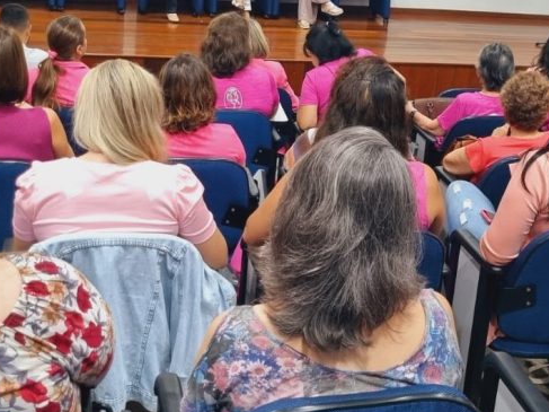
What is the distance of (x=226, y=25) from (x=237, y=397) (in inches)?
114

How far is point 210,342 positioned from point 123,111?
100 centimetres

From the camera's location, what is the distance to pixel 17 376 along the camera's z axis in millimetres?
1396

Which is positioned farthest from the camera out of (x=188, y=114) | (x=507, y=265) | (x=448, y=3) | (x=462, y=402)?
(x=448, y=3)

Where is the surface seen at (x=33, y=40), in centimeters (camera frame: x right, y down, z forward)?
(-169, -117, 654)

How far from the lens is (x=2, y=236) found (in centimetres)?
291

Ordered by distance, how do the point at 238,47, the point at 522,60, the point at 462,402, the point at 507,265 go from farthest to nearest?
1. the point at 522,60
2. the point at 238,47
3. the point at 507,265
4. the point at 462,402

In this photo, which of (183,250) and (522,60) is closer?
(183,250)

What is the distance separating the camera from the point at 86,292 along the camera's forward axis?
1495 mm

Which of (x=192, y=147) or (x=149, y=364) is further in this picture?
(x=192, y=147)

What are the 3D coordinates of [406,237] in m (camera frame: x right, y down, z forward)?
(0.22, 0.05, 1.52)

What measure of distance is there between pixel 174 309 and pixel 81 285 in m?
0.68

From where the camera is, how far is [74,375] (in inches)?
58.8

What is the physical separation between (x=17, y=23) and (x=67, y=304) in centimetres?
319

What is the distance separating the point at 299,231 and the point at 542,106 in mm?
1927

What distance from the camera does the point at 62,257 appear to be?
6.71 ft

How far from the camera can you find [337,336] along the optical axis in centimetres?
145

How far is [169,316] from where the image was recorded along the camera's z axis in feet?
7.10

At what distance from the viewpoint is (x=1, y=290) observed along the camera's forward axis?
1.41 metres

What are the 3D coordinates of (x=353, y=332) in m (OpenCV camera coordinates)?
(0.12, 0.20, 1.46)

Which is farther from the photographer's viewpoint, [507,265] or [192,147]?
[192,147]

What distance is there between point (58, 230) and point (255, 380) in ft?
3.09

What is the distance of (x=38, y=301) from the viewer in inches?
56.1
